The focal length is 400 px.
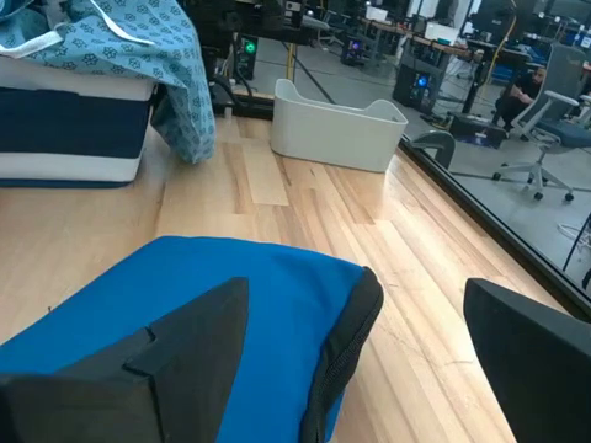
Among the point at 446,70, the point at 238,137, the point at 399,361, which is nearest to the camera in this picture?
the point at 399,361

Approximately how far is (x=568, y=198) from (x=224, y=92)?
11.679 feet

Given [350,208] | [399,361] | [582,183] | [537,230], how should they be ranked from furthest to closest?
[582,183] → [537,230] → [350,208] → [399,361]

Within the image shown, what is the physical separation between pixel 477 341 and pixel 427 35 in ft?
17.406

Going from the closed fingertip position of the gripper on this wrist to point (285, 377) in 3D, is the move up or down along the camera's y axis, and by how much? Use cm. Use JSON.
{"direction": "down", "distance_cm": 5.0}

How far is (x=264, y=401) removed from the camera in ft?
0.531

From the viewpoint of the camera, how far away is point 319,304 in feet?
0.747

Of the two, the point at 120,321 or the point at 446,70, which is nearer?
the point at 120,321

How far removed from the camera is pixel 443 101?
185.81 inches

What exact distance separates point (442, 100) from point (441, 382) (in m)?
5.028

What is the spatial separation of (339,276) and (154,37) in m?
0.269

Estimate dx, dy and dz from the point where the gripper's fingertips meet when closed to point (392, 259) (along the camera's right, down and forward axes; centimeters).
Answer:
(7.9, 1.9, 28.9)

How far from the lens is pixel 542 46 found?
4.016 meters

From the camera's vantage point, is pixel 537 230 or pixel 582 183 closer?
pixel 537 230

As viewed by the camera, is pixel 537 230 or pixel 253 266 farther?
pixel 537 230

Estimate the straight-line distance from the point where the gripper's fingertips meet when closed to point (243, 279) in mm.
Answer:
33

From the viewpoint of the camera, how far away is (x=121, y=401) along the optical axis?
5.1 cm

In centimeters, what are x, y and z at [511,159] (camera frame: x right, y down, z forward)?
(216.8, -62.5, 380.9)

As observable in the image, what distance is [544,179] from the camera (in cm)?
343.0

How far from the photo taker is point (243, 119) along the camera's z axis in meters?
0.690

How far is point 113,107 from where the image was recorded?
14.80 inches

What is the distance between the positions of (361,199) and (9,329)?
372mm

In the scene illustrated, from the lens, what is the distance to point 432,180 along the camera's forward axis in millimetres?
618

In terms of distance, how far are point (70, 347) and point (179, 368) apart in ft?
0.469

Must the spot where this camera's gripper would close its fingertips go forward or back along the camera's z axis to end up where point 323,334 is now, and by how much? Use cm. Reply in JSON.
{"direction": "forward", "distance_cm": 11.1}

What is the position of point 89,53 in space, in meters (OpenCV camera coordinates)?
(-0.154, -0.126, 0.310)

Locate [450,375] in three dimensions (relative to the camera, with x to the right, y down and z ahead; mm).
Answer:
(111, 111, 276)
